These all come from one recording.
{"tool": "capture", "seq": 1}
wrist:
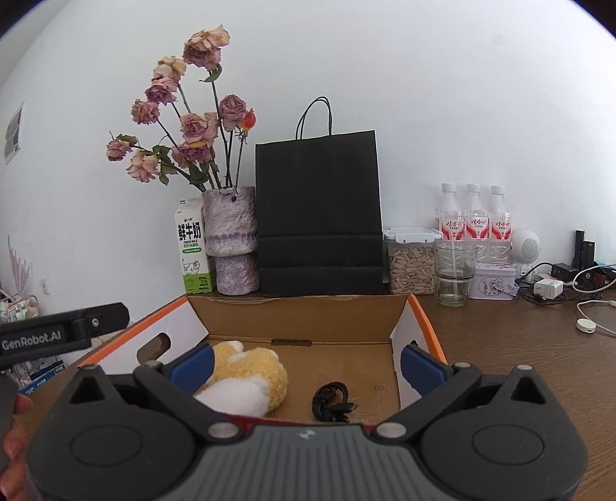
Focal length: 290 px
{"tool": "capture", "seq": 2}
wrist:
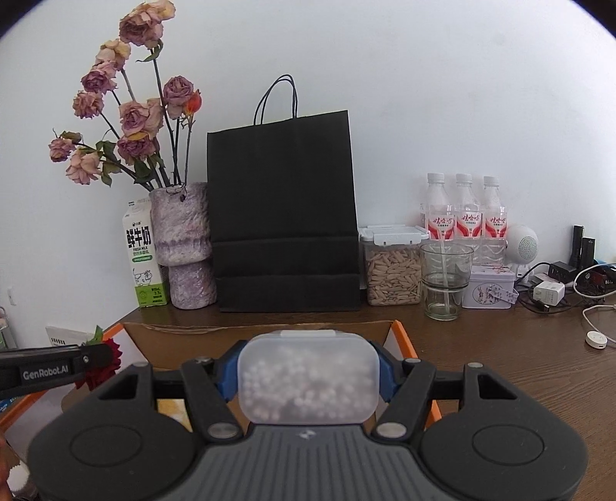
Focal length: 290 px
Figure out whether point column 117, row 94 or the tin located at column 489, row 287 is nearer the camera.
the tin located at column 489, row 287
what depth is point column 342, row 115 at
about 387 mm
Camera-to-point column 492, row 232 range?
about 469 mm
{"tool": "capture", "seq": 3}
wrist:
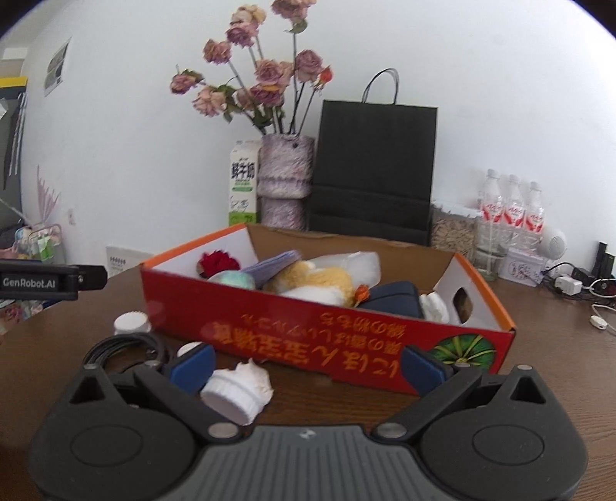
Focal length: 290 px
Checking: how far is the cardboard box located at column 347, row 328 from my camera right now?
about 199 mm
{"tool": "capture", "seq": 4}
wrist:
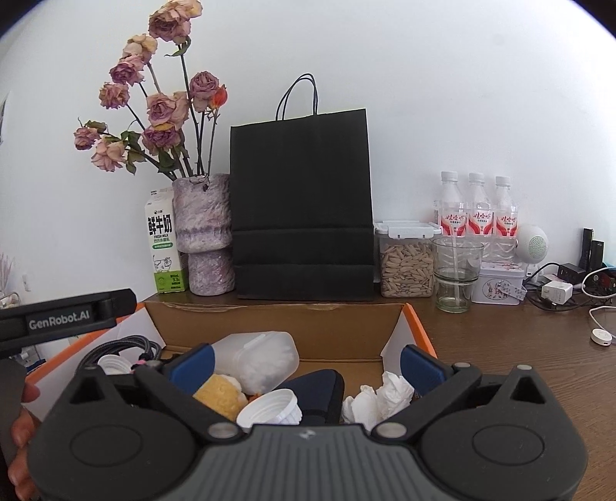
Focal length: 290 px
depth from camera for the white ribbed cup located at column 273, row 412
about 158 mm
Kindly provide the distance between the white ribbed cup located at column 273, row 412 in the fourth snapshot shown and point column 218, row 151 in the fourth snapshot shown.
about 591 mm
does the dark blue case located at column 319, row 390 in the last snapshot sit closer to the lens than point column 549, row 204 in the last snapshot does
yes
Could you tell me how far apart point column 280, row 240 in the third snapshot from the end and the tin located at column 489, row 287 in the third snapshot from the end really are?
about 364 mm
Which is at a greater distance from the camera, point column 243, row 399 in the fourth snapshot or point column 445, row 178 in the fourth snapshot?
point column 445, row 178 in the fourth snapshot
